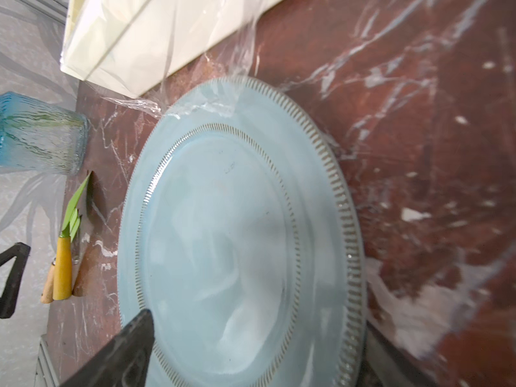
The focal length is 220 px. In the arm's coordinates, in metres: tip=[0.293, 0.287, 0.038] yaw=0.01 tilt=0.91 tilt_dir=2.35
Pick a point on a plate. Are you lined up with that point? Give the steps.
Plate: pixel (240, 261)
Spot straight below the gripper: (277, 305)
Gap right in the picture ≈ -0.026 m
Gap up in the picture ≈ 0.018 m
Picture right, in the arm's axes = (cos(yaw), sin(yaw)) = (cos(0.01), sin(0.01)) = (1.000, 0.010)
Picture up, in the arm's axes = (-sin(yaw), cos(yaw)) = (-0.010, 1.000)
Move = gap right × picture right + gap up × picture up = -0.026 × (1.000, 0.010) + 0.018 × (-0.010, 1.000) = (-0.026, 0.018) m
Target = tip + move = (0.293, 0.287) + (-0.026, 0.018) = (0.267, 0.305) m
Length of the move = √((-0.026)² + 0.018²) = 0.032 m
Lined up (within 0.02 m)? 0.032 ≥ 0.02, so no
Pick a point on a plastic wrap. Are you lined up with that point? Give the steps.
Plastic wrap: pixel (132, 41)
Spot straight below the gripper: (277, 305)
Gap right in the picture ≈ -0.110 m
Gap up in the picture ≈ 0.177 m
Picture right, in the arm's axes = (cos(yaw), sin(yaw)) = (cos(0.01), sin(0.01)) = (1.000, 0.010)
Picture up, in the arm's axes = (-sin(yaw), cos(yaw)) = (-0.010, 1.000)
Move = gap right × picture right + gap up × picture up = -0.110 × (1.000, 0.010) + 0.177 × (-0.010, 1.000) = (-0.112, 0.176) m
Target = tip + move = (0.293, 0.287) + (-0.112, 0.176) = (0.181, 0.463) m
Length of the move = √((-0.112)² + 0.176²) = 0.209 m
Lined up (within 0.02 m)? 0.209 ≥ 0.02, so no
